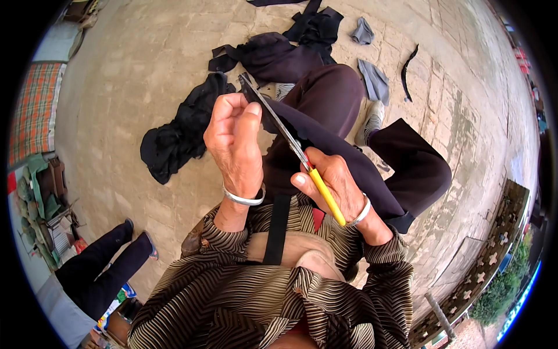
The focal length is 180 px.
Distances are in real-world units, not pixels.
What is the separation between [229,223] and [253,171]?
9.7 centimetres

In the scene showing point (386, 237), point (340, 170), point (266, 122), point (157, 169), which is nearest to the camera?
point (266, 122)

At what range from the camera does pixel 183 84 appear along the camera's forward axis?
0.686m

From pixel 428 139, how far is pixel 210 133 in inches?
40.70

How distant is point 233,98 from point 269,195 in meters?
0.218

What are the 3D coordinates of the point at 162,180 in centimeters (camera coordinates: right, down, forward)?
(-60.0, 2.6, 77.0)

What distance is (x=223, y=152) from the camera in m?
0.174

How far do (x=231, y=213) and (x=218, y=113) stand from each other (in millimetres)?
122

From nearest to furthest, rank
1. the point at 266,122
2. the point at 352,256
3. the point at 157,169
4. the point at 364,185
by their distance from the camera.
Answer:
the point at 266,122 < the point at 364,185 < the point at 352,256 < the point at 157,169

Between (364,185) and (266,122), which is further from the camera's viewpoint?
(364,185)

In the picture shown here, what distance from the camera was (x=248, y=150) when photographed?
0.168m

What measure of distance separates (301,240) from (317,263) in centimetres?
5.2

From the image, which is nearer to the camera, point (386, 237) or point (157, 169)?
point (386, 237)

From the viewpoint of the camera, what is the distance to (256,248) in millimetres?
320

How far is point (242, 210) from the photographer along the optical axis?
22.2cm

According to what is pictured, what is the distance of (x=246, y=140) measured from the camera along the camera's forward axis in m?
0.164

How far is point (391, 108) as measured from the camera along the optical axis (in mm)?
689

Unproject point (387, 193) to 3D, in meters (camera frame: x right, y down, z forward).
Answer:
(0.220, 0.037, 0.317)

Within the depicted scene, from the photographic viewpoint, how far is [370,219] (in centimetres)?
22.6

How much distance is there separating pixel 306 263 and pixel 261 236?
3.98 inches

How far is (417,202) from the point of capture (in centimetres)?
32.8

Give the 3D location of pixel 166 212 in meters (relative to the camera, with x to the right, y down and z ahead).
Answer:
(-0.648, 0.210, 0.854)
